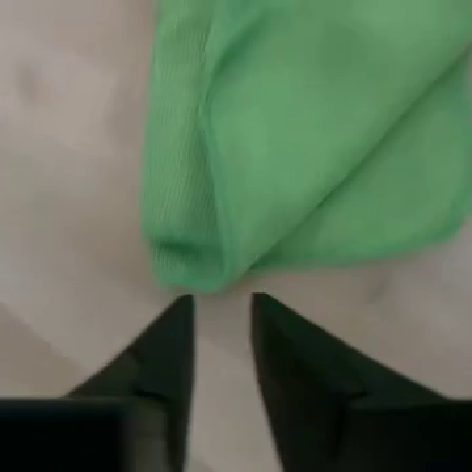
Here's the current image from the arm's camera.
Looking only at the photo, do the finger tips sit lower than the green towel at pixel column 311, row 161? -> yes
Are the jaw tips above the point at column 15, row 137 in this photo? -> no
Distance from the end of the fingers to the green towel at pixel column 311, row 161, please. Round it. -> 0.08 meters
